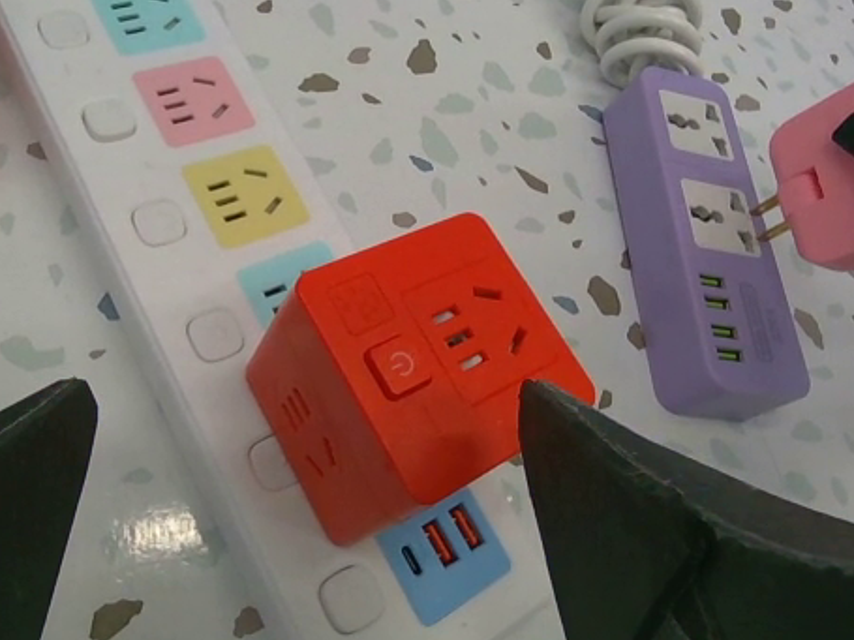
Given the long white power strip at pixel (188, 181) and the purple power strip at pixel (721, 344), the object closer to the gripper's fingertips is the long white power strip.
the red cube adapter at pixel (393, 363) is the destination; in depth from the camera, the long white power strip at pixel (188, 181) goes closer
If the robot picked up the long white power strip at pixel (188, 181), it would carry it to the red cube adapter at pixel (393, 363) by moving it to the right in the frame.
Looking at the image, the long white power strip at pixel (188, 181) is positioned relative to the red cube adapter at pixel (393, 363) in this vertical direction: up.
